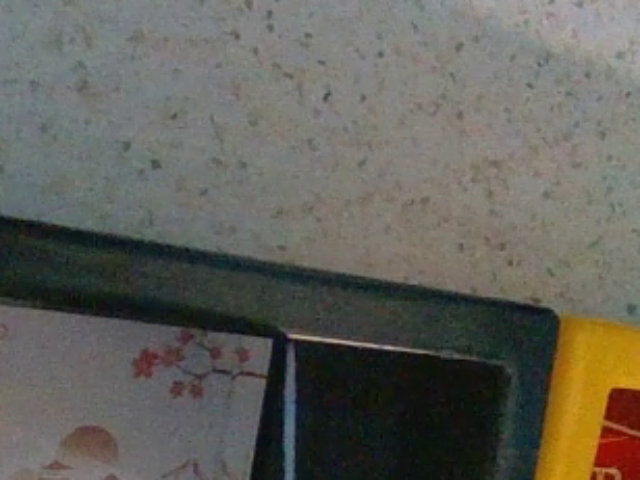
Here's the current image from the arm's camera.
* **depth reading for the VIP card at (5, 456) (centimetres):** 15.4
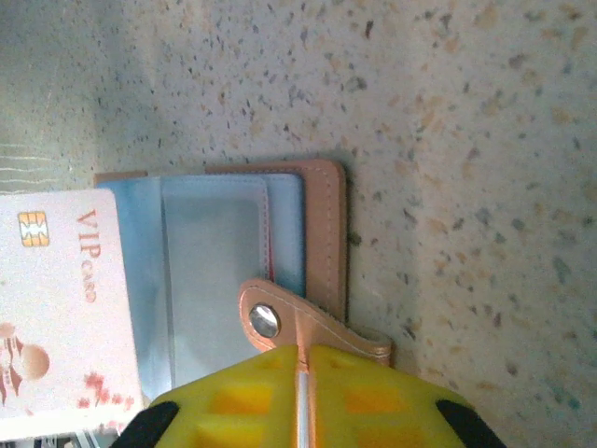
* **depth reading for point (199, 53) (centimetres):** 12.8
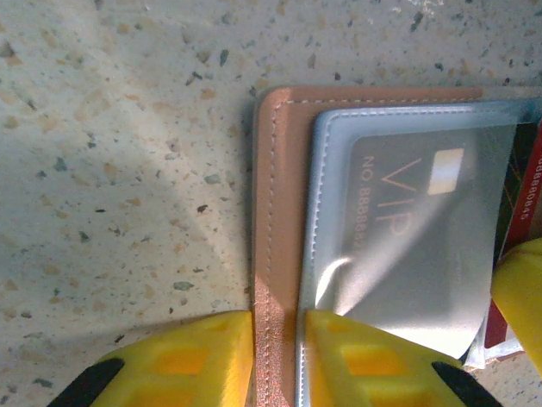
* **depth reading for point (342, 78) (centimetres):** 7.5
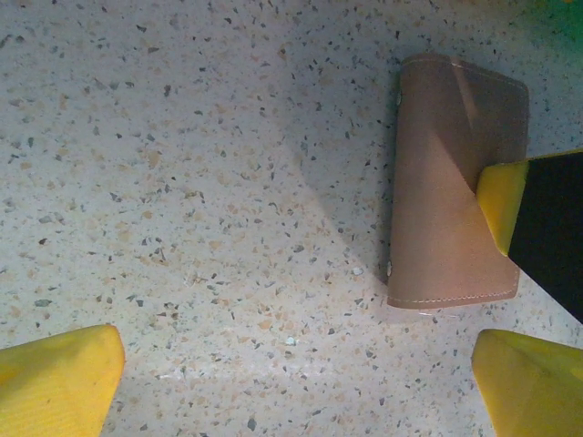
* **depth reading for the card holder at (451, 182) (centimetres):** 15.2
